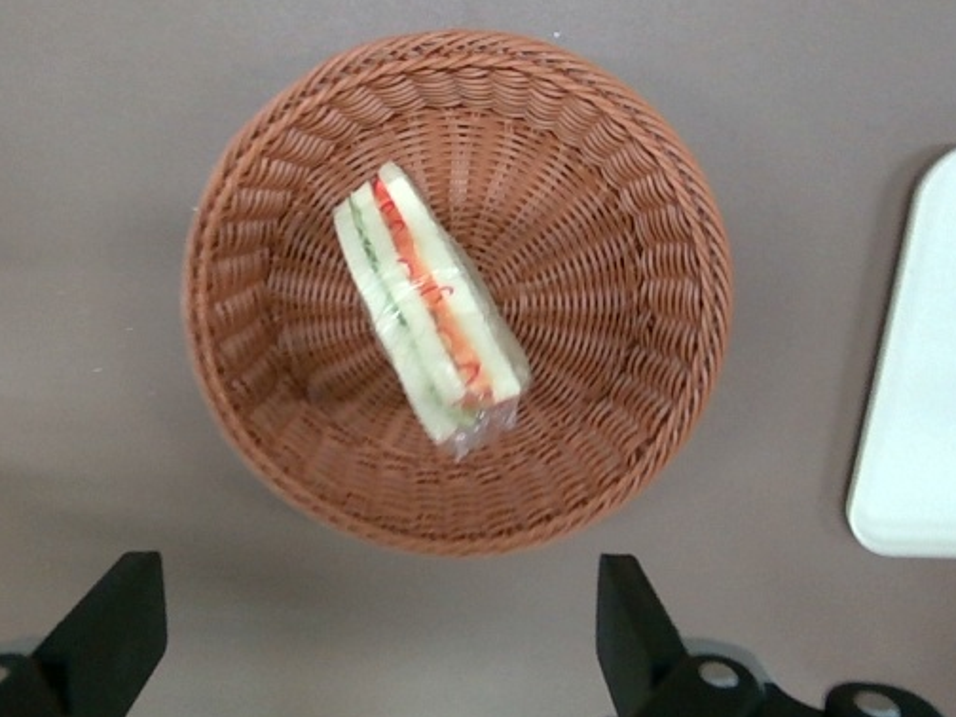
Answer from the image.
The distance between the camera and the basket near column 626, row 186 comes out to 403 mm.
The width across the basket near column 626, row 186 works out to 288 mm.
